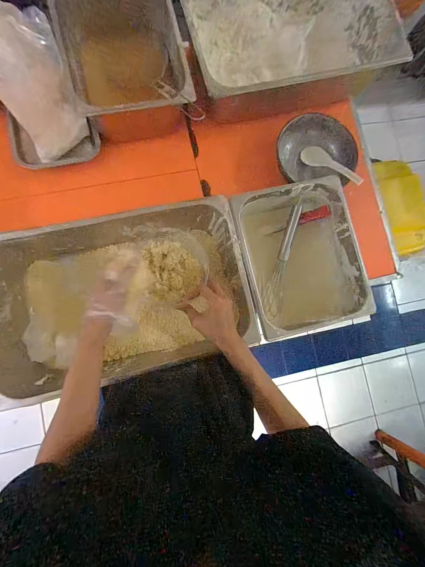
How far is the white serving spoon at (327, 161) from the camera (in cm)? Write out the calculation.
Edges: (299, 155), (363, 180)
Physical size across the view ≈ 18.9 cm
Size in the image = √((363 − 299)² + (180 − 155)²) = 69 px
Focal length ≈ 260 px
Depth = focal length × physical size / size in the image = 260 × 18.9 / 69 = 71.2 cm
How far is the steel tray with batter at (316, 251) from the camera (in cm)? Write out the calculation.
Edges: (284, 185), (320, 328)
Physical size across the view ≈ 35.1 cm
Size in the image = √((320 − 284)² + (328 − 185)²) = 147 px
Depth = focal length × physical size / size in the image = 260 × 35.1 / 147 = 62.1 cm
